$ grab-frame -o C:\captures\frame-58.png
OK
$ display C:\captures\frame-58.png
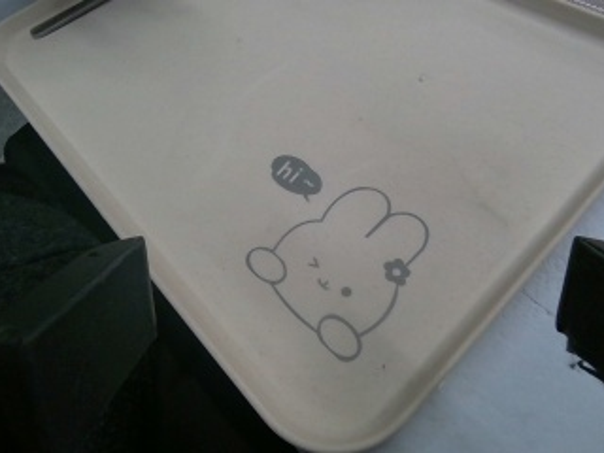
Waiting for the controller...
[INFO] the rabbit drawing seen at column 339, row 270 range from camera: 7 inches
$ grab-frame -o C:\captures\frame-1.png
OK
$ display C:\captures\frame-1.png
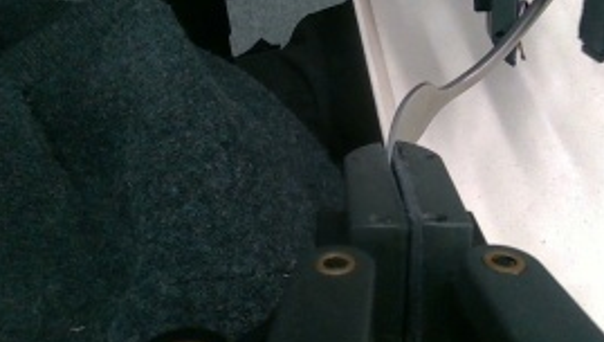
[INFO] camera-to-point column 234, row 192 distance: 8 inches
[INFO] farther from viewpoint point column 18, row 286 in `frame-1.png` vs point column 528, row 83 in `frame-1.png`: Point column 528, row 83 in `frame-1.png`
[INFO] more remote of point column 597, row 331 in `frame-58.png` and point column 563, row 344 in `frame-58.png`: Point column 563, row 344 in `frame-58.png`
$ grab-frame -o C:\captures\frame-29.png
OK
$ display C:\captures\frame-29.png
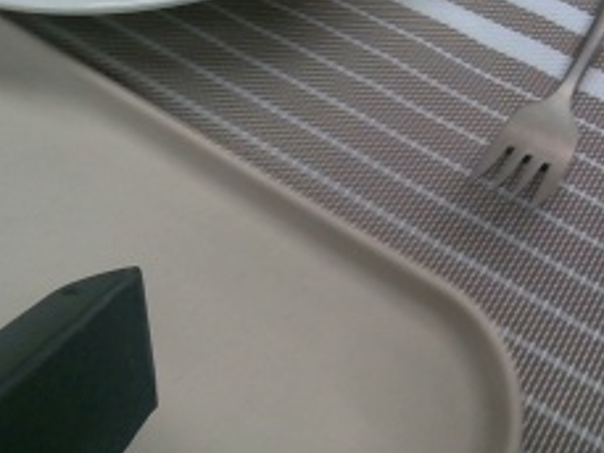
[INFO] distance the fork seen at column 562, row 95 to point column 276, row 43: 4 inches
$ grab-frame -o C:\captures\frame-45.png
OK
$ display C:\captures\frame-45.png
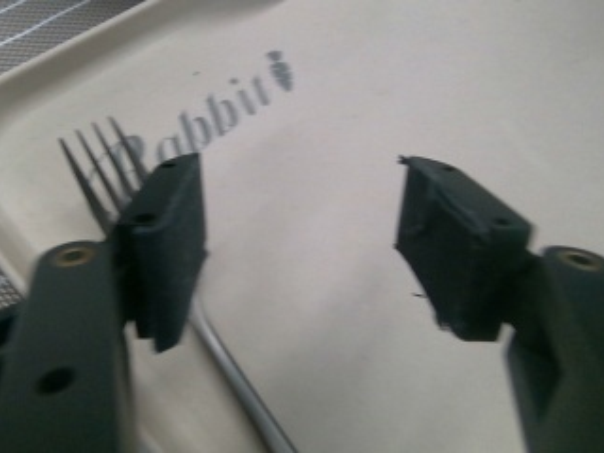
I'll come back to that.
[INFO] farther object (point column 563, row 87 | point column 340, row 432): Point column 563, row 87
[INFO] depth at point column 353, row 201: 6 inches
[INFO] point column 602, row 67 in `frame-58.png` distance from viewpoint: 8 inches
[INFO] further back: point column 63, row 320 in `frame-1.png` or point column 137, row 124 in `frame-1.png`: Point column 137, row 124 in `frame-1.png`
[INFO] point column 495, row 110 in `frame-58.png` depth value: 8 inches
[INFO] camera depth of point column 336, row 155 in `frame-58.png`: 8 inches
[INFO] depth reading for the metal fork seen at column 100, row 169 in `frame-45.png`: 6 inches
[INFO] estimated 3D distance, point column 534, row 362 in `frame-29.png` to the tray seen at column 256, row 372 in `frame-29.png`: 3 inches
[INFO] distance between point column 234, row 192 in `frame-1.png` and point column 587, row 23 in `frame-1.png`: 6 inches
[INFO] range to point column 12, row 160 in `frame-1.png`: 8 inches
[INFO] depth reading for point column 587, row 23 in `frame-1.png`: 6 inches
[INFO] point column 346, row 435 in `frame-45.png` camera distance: 5 inches
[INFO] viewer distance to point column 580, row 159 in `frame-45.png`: 8 inches
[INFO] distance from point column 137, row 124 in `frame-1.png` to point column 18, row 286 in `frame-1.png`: 3 inches
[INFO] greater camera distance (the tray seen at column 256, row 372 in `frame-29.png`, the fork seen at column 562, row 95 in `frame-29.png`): The fork
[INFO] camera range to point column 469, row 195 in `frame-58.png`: 7 inches
